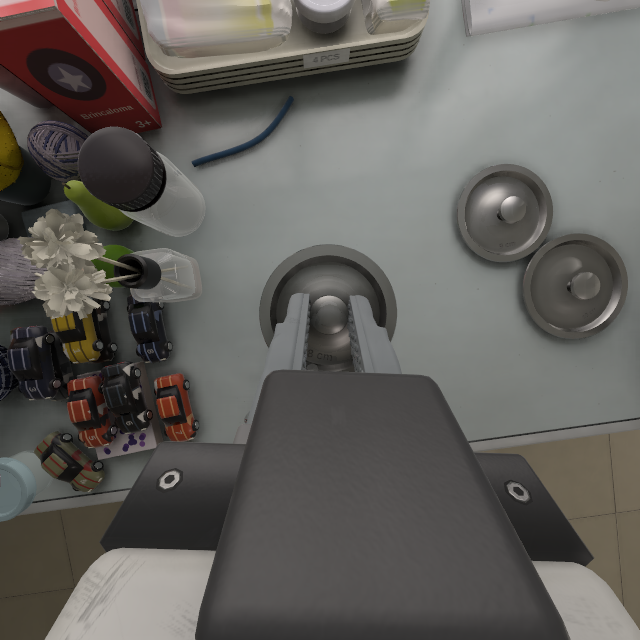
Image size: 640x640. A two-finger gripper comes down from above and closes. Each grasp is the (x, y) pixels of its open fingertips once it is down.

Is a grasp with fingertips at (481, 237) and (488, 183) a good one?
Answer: No

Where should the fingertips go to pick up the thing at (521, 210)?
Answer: [[494, 191], [513, 235]]

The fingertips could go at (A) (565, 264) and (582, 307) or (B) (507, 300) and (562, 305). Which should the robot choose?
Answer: A

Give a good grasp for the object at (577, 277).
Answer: [[573, 261], [574, 310]]

